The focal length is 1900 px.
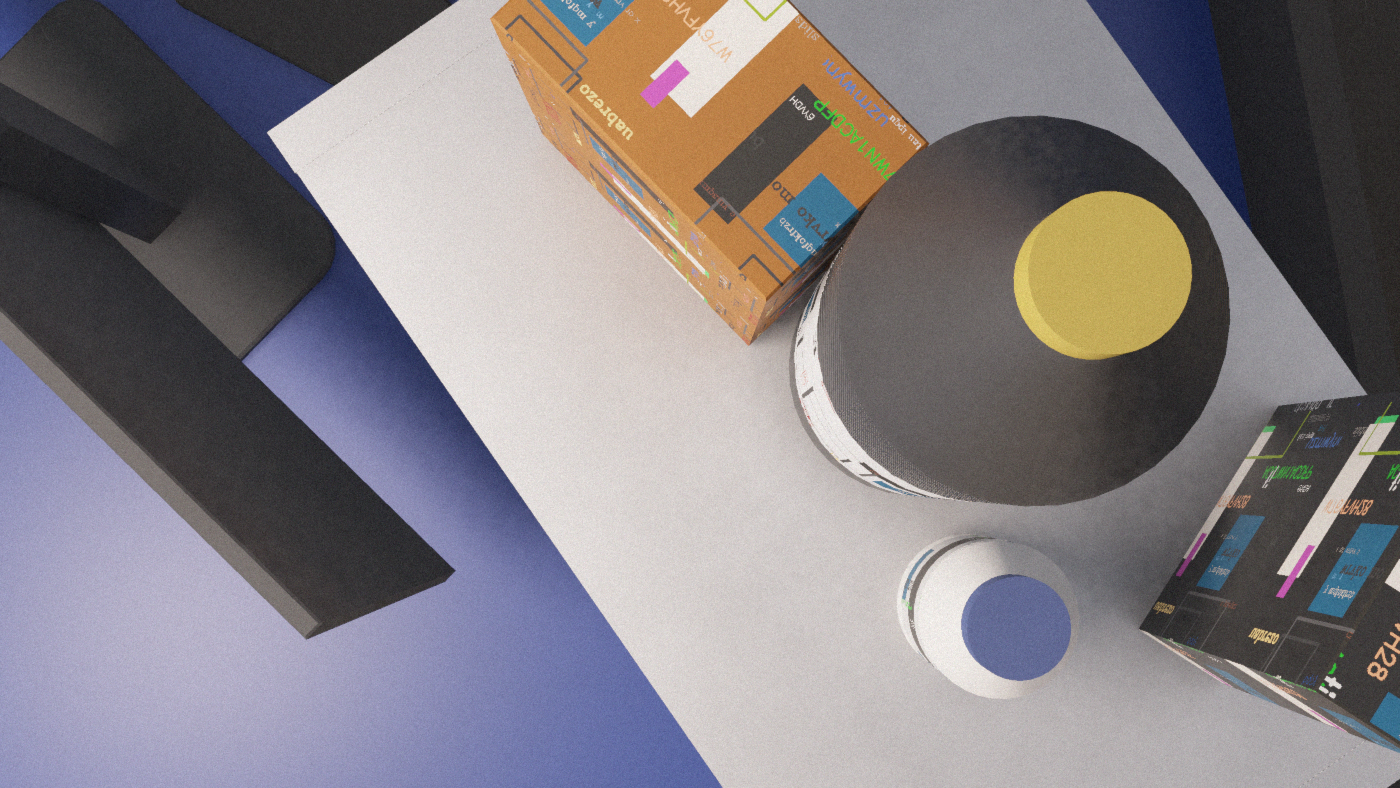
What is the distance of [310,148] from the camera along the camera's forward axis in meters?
0.66

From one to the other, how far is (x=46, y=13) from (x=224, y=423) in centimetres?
40.5

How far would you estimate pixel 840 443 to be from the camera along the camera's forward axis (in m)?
0.55

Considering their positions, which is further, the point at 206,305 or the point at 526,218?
the point at 206,305

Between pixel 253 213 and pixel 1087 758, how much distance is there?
623mm

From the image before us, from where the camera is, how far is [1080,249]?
1.143 ft

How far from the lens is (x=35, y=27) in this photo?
1.09 metres

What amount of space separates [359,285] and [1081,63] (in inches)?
21.37

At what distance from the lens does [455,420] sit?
108.9 cm

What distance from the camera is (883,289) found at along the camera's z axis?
0.41 meters

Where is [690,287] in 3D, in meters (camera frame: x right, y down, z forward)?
(-0.003, -0.037, 0.660)

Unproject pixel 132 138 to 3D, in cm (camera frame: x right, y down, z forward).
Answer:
(-32.4, -14.6, 108.6)

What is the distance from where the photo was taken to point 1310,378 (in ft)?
2.16

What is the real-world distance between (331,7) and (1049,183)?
0.78 metres

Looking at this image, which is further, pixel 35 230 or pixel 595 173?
pixel 35 230

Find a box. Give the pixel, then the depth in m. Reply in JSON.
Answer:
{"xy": [712, 135], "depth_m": 0.493}

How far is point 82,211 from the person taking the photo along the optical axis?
959 mm

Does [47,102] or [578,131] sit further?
[47,102]
